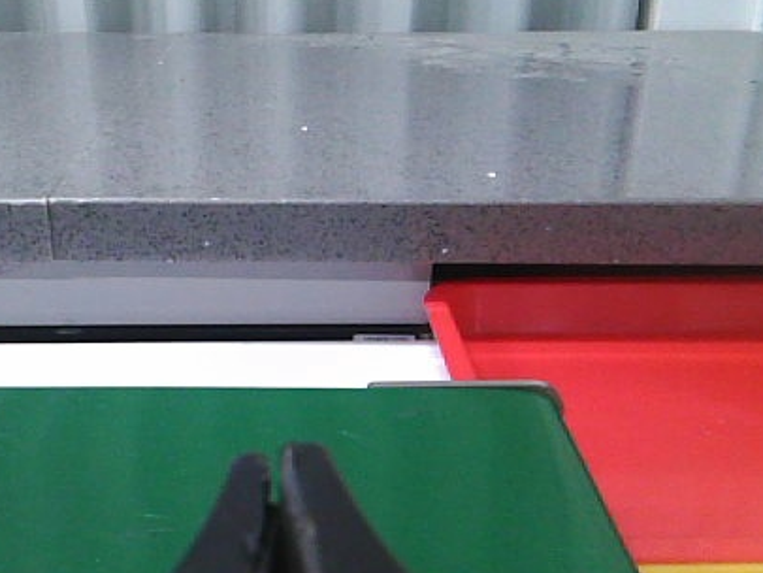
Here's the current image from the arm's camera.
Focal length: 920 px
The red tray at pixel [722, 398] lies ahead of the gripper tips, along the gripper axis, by 33.4 centimetres.
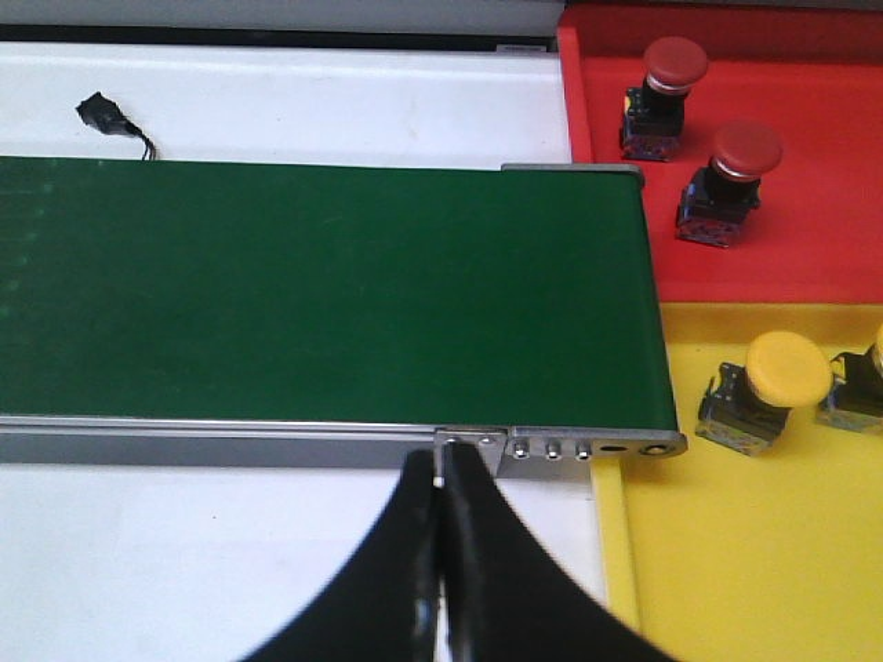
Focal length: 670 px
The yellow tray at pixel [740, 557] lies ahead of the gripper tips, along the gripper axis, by 17.3 centimetres.
